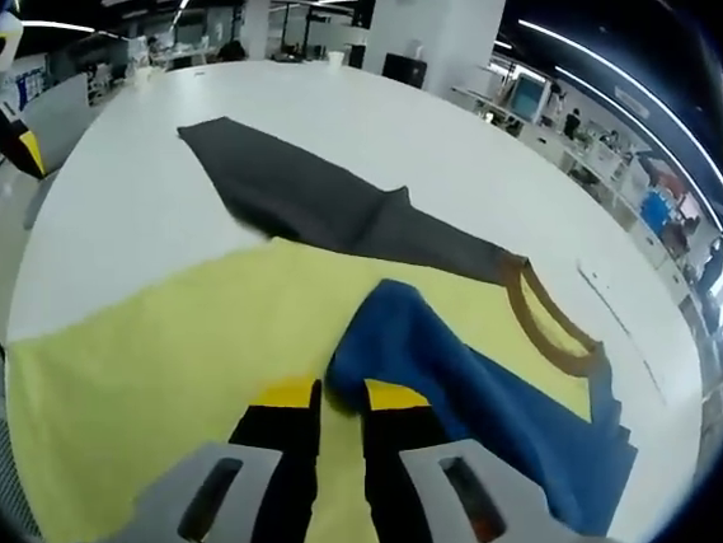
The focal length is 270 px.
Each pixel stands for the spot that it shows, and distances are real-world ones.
**Question:** dist the point at (437,338) to the point at (350,289)?
**Answer:** 62 mm

**Question:** How far away does the point at (539,285) sit from the point where this was shot?
**Answer:** 212 mm

**Question:** Checking: how far is the point at (437,338) from my camera right now?
**Answer:** 145 mm

